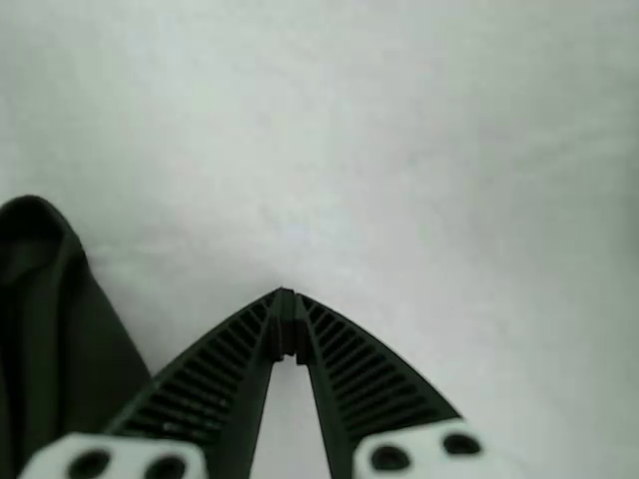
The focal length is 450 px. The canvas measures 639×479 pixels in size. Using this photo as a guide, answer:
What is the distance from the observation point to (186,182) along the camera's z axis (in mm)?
142

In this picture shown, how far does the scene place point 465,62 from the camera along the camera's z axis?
129 millimetres

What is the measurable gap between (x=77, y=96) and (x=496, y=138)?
12.8cm

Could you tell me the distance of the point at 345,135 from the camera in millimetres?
135

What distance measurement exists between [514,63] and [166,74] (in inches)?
4.02

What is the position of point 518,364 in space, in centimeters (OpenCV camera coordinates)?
(6.2, 3.9, 14.0)

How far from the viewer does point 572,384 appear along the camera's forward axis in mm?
139

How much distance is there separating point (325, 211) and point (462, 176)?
4.2cm

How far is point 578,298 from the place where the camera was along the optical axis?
0.444ft

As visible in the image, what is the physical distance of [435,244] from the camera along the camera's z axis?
0.137m

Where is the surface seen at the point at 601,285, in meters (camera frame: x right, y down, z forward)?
(0.084, 0.014, 0.134)

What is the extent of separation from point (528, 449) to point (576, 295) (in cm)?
5.2

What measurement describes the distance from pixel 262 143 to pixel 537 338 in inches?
4.07

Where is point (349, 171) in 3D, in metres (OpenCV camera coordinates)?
(0.009, -0.021, 0.137)

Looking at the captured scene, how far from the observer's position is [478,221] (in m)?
0.135

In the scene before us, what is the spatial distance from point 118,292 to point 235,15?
0.096 m

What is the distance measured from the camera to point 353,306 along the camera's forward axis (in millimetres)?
143

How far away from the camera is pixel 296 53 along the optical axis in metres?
0.134
